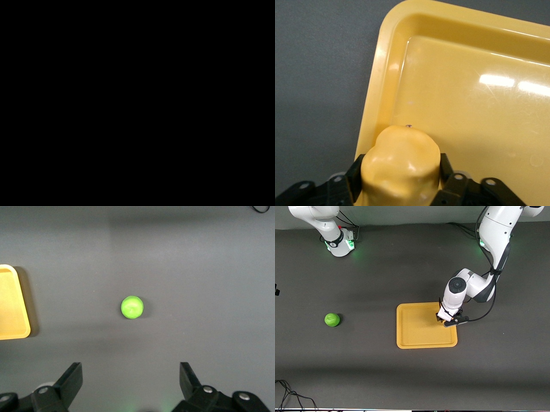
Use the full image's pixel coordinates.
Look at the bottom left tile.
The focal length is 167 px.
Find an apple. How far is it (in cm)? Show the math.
Location: (132, 307)
Opposite edges: (132, 295), (132, 319)
Size in pixels = 319 - 295 = 24 px
Actual size ≈ 7.8 cm
Depth = focal length × actual size / size in pixels = 167 × 7.8 / 24 = 54.3 cm
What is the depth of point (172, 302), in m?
0.607
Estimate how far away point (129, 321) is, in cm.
62.3
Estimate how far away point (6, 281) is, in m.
0.590
